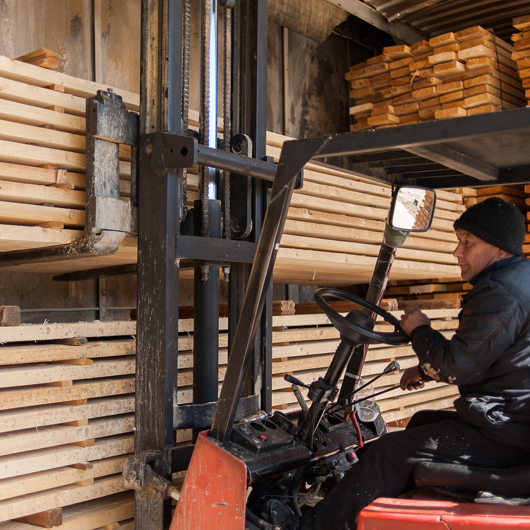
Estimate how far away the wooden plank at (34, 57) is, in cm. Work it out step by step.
Edge pixels: (18, 57), (57, 67)
Physical size: about 20.2 cm
Size in the image = sqrt((57 - 18)^2 + (67 - 57)^2) = 40 px
Focal length: about 670 px
Depth = focal length * physical size / size in the image = 670 * 20.2 / 40 = 338.4 cm
